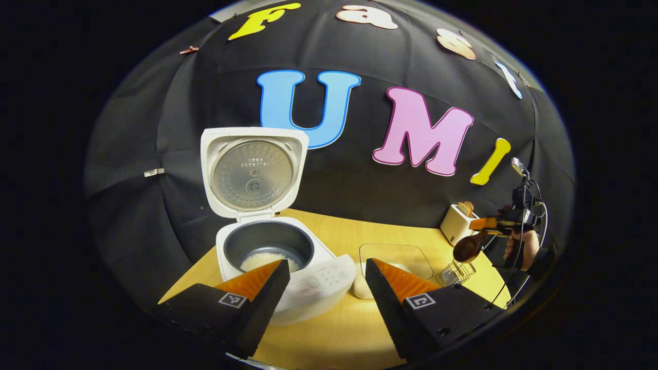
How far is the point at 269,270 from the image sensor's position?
0.117m

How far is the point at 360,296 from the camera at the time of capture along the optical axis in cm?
33.0

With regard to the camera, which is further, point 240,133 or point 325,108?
point 325,108

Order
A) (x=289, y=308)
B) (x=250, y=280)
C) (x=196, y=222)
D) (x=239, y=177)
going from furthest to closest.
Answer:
(x=196, y=222)
(x=239, y=177)
(x=289, y=308)
(x=250, y=280)

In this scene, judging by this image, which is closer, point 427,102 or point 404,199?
point 427,102

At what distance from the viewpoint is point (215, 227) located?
68.9 centimetres

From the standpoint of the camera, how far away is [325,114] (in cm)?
46.6

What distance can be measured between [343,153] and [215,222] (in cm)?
73.1

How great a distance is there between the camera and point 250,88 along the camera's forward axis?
0.418 meters

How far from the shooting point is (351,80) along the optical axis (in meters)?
0.394

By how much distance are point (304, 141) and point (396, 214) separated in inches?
21.37

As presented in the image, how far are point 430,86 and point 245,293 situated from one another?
659 millimetres

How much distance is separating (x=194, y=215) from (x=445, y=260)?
1143mm

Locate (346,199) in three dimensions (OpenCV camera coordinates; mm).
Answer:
(72, 43, 660)

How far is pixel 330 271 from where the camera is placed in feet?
0.774

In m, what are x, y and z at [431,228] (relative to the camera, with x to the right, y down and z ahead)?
(0.547, 0.233, 0.734)

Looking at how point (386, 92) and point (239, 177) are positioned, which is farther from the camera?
point (386, 92)

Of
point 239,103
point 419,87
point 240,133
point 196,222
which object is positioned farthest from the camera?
point 196,222

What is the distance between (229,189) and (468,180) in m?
0.863

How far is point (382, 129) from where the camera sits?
1.560ft

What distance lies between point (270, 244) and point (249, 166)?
25.0 centimetres

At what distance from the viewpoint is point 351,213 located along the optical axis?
0.709 metres

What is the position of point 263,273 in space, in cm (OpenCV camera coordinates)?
(-5.3, 7.7, 11.0)
